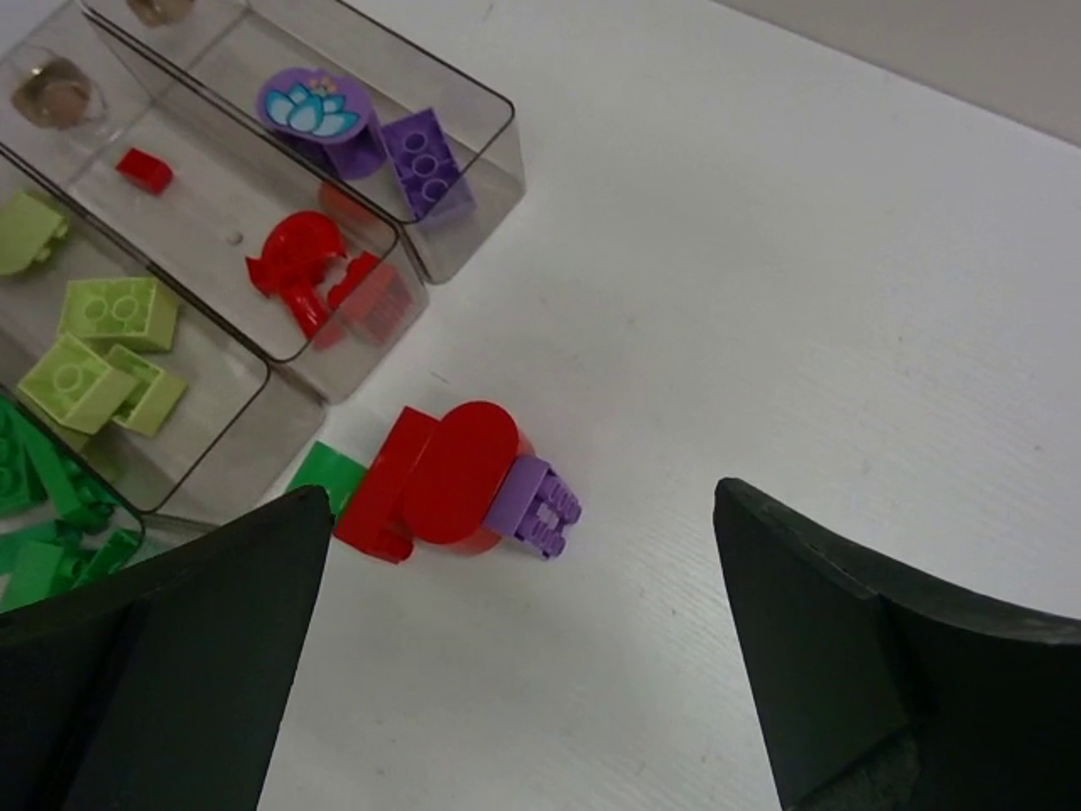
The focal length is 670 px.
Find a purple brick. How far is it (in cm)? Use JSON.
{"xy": [426, 168], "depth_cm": 34.7}
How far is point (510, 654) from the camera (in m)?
0.29
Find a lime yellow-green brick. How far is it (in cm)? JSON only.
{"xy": [107, 311], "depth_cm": 32.7}
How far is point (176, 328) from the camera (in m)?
0.35
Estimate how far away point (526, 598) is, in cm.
29.9
